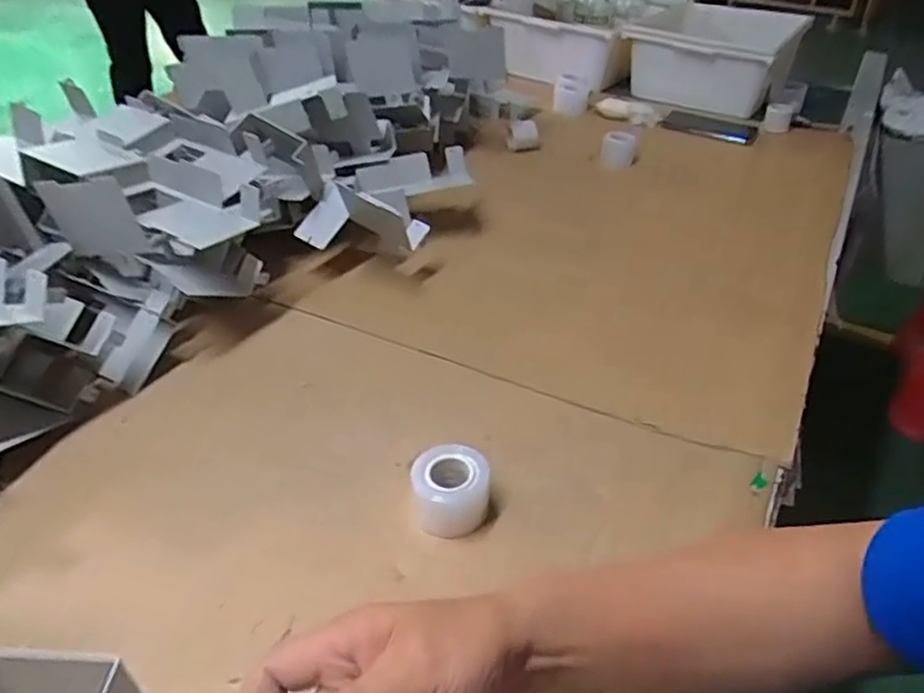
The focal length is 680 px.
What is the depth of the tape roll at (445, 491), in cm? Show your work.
Opposite edges: (450, 443), (450, 539)
Physical size ~ 7.1 cm
Size in pixels = 539 - 443 = 96 px
Depth = focal length * physical size / size in pixels = 680 * 7.1 / 96 = 50.3 cm
